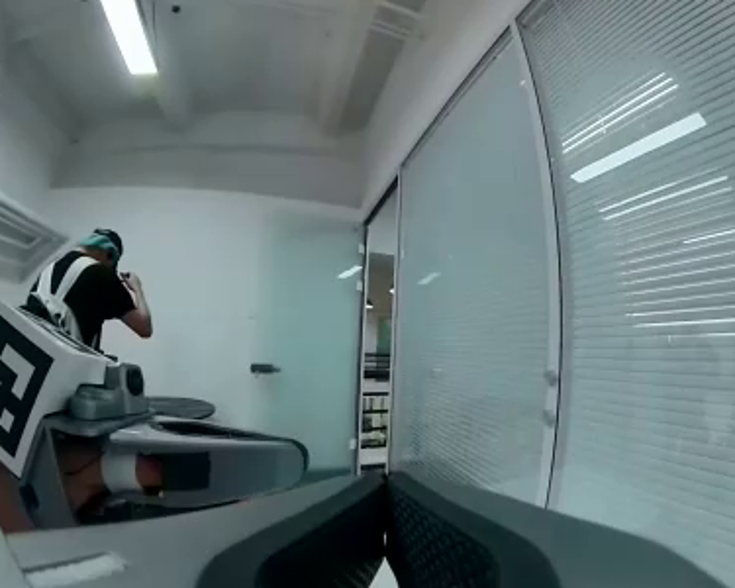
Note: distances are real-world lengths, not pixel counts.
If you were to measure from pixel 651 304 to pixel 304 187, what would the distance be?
8.967ft

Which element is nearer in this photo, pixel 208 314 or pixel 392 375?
pixel 392 375

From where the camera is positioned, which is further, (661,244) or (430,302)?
(430,302)

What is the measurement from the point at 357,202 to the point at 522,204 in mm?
2155

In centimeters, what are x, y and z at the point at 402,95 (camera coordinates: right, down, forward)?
(23.0, -144.6, 197.4)

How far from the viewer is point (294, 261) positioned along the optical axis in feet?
8.278

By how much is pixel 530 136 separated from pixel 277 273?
211.8 cm

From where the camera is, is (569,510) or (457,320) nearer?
(569,510)

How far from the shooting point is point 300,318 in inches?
95.68

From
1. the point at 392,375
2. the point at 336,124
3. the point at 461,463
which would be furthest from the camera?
the point at 336,124

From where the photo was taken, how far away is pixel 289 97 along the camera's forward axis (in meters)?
2.646

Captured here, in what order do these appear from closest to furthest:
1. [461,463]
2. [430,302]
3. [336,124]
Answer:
[461,463] < [430,302] < [336,124]

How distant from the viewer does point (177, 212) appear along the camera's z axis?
7.906 feet

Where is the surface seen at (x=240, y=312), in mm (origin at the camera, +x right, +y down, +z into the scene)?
(-1040, 136, 2343)

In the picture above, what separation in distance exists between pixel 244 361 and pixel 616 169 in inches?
97.33

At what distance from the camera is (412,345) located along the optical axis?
1.429m

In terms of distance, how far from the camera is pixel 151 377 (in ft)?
6.908

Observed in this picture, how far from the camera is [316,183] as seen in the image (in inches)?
107.92

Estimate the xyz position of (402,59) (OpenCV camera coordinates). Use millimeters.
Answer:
(240, -1850, 2055)

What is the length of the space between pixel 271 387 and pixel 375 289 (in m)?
1.201

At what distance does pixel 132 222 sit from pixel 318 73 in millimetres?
2085

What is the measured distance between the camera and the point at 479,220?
1.000 metres

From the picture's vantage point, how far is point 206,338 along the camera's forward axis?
225.3 centimetres
